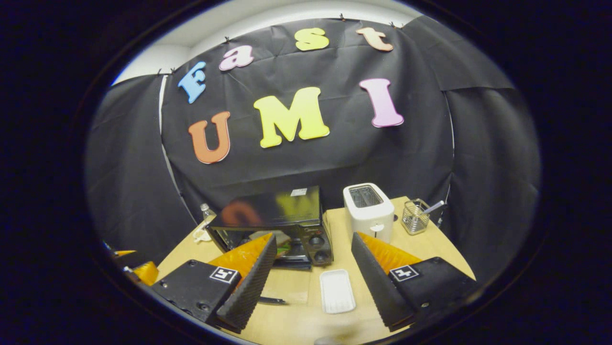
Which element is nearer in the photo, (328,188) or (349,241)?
(349,241)

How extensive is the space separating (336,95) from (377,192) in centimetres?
54.3

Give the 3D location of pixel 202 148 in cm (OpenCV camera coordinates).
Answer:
(-65.1, -19.3, 75.9)

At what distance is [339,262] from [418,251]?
25.2 cm

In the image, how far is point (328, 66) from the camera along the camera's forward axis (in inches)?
23.17

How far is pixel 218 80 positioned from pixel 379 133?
978 mm

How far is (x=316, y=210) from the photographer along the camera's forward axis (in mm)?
367

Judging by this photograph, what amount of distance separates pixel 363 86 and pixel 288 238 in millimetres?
810

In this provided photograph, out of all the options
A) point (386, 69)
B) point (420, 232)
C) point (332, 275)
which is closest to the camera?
point (332, 275)

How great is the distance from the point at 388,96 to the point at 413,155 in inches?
14.63

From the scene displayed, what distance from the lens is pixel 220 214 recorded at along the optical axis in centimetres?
41.9

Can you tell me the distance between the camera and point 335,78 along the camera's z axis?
0.607 meters

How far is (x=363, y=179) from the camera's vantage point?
728 millimetres

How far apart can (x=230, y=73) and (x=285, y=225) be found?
964mm

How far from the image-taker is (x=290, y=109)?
0.678 meters

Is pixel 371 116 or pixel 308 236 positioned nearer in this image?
pixel 308 236

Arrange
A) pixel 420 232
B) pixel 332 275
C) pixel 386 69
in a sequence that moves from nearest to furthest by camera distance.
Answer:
1. pixel 332 275
2. pixel 420 232
3. pixel 386 69

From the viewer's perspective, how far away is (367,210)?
0.367 m

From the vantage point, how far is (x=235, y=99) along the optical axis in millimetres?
671

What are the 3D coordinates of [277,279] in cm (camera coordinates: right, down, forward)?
(-9.1, 34.0, 34.4)

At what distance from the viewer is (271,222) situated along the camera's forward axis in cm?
34.6

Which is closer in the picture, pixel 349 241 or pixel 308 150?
pixel 349 241

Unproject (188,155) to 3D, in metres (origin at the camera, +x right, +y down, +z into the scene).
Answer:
(-0.792, -0.155, 0.776)
